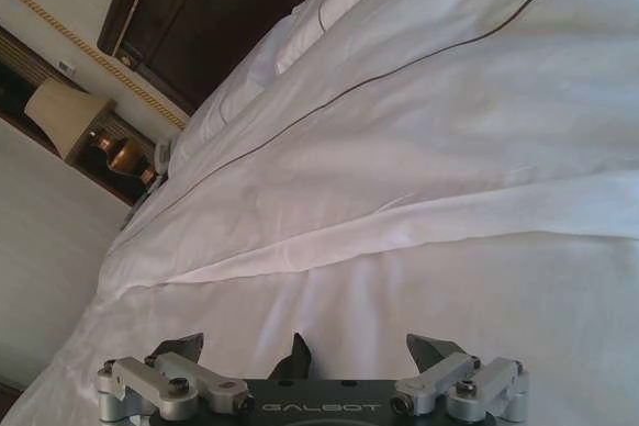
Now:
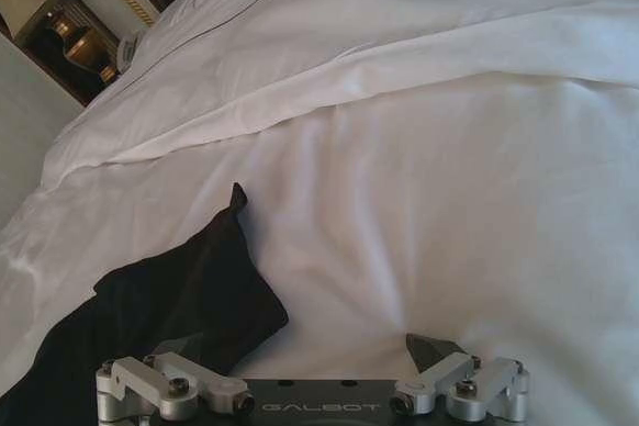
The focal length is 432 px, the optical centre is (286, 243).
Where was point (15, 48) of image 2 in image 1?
[67, 165]
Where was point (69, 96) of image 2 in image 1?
[116, 198]
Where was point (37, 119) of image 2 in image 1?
[88, 223]
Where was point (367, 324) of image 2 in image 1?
out of view
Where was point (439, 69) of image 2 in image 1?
[489, 225]
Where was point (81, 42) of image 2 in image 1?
[122, 152]
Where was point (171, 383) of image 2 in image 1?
on the gripper
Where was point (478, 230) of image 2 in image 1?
[574, 423]
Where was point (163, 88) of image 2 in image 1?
[206, 215]
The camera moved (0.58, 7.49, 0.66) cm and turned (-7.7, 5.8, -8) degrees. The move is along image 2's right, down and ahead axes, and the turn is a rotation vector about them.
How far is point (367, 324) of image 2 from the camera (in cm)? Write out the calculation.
Match in image 1: out of view, so can't triangulate
Depth by eye ≈ 21.7 cm
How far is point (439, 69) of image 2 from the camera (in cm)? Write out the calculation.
Match in image 1: (489, 225)
Lens distortion: small
With the camera's turn undone = (489, 225) rotated by (7.7, -5.8, 8) degrees = (444, 193)
Parallax in y = 193 − 69 = 124 px
Pixels from centre = 193 − 243 = -50 px
Depth = (focal length × move down − pixels from centre × move ahead) / parallax = (432 × 7.49 − (-50) × 0.66) / 124 = (3235.68 − (-33)) / 124 = 3268.68 / 124 = 26.4 cm
